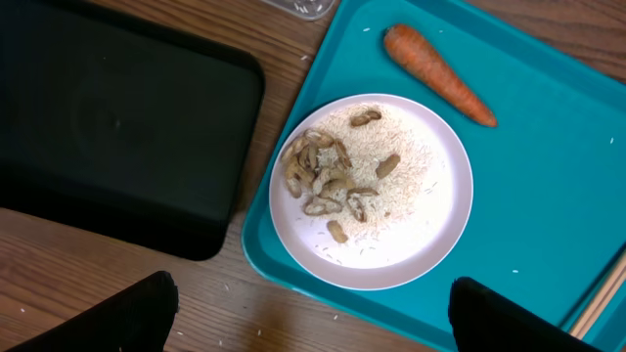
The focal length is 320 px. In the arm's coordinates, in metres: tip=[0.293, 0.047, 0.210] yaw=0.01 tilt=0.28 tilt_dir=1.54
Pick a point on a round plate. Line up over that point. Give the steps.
Round plate: pixel (300, 229)
Spot straight below the gripper: (310, 175)
Error right in the picture ≈ -0.009 m
Error up in the picture ≈ -0.056 m
Picture right, in the arm's axes = (cos(yaw), sin(yaw)) = (cos(0.01), sin(0.01)) = (1.000, 0.010)
Picture up, in the arm's axes = (-sin(yaw), cos(yaw)) = (-0.010, 1.000)
Move = error right × picture right + error up × picture up = -0.009 × (1.000, 0.010) + (-0.056) × (-0.010, 1.000) = (-0.008, -0.056) m
Target = tip + move = (0.293, 0.047) + (-0.008, -0.056) = (0.285, -0.009) m
Distance to move = √((-0.008)² + (-0.056)²) = 0.057 m
Already lined up (within 0.02 m)? 0.057 ≥ 0.02, so no
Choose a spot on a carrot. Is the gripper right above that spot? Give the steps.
Carrot: pixel (412, 52)
Spot straight below the gripper: (310, 175)
Error right in the picture ≈ 0.082 m
Error up in the picture ≈ 0.105 m
Picture right, in the arm's axes = (cos(yaw), sin(yaw)) = (cos(0.01), sin(0.01)) = (1.000, 0.010)
Picture up, in the arm's axes = (-sin(yaw), cos(yaw)) = (-0.010, 1.000)
Move = error right × picture right + error up × picture up = 0.082 × (1.000, 0.010) + 0.105 × (-0.010, 1.000) = (0.081, 0.106) m
Target = tip + move = (0.293, 0.047) + (0.081, 0.106) = (0.374, 0.153) m
Distance to move = √(0.081² + 0.106²) = 0.133 m
Lined up (within 0.02 m)? 0.133 ≥ 0.02, so no
